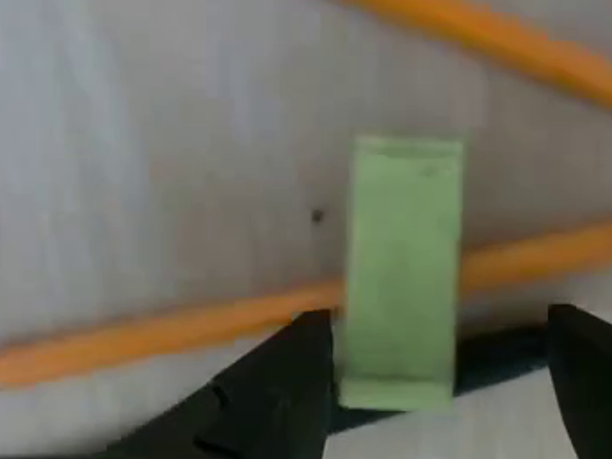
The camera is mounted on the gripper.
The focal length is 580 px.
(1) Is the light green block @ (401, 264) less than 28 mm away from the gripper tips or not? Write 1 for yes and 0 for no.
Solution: 1
